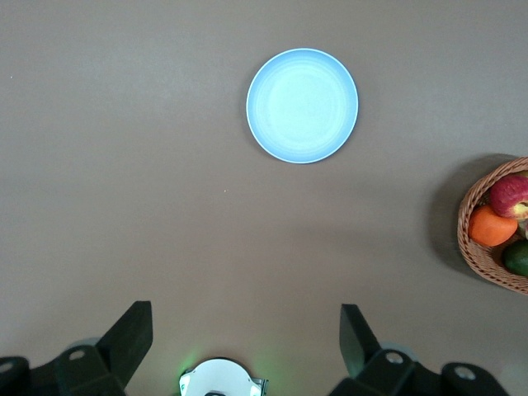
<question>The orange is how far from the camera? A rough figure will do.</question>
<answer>555 mm.</answer>
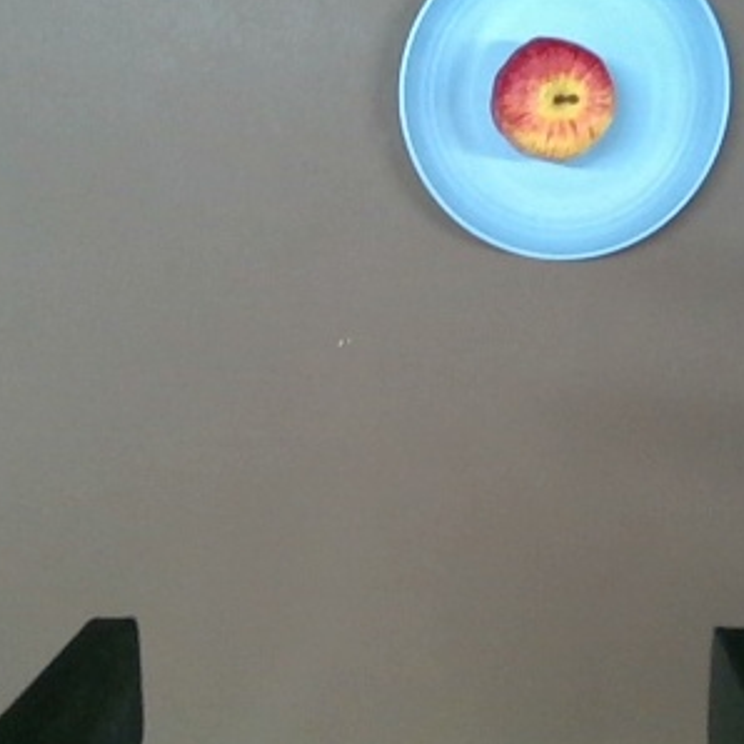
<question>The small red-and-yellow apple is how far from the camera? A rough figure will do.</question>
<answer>542 mm.</answer>
